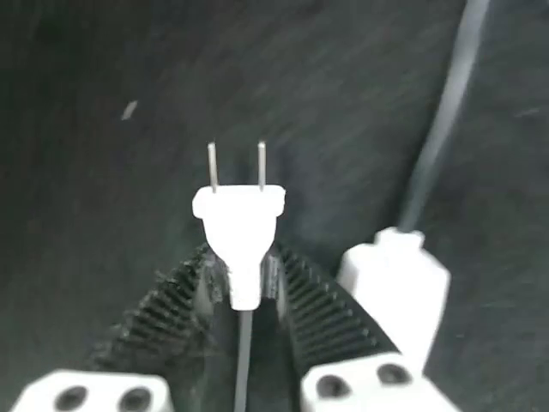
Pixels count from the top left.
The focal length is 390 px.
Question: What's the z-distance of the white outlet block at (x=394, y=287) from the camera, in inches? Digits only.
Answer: 4.6

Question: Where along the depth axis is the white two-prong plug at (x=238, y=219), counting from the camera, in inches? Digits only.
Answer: 4.3

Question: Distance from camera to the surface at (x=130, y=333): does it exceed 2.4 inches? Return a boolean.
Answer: True

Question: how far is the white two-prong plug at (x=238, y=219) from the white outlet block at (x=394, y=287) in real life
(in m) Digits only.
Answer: 0.051

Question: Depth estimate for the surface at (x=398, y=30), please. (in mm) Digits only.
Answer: 114

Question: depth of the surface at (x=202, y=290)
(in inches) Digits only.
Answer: 4.1

